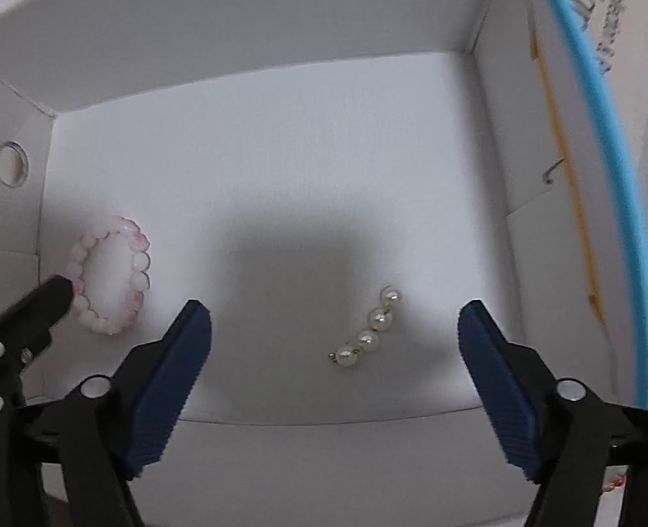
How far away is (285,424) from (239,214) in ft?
0.408

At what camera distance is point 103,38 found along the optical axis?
0.182 meters

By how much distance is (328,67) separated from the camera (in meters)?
0.232

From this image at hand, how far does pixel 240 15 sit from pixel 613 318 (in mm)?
225

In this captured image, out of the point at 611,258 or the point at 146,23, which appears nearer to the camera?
the point at 611,258

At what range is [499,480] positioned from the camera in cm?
11.6

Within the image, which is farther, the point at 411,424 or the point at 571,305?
the point at 411,424

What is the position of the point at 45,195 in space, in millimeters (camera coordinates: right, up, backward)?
(-215, 43, -250)

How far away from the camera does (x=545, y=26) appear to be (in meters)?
0.120

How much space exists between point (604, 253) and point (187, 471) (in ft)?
0.601

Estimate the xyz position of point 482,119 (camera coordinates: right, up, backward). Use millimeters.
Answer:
(97, 85, -217)

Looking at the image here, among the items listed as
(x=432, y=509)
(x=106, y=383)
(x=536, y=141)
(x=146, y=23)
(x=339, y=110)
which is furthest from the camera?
(x=339, y=110)

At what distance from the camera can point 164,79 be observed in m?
0.236

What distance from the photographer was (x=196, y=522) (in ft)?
0.354

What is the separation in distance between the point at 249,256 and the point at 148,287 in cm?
6.9

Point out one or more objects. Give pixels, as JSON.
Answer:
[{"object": "pearl strand", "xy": [369, 335]}]

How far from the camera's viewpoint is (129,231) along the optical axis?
234 millimetres

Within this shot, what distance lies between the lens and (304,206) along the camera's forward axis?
225 mm
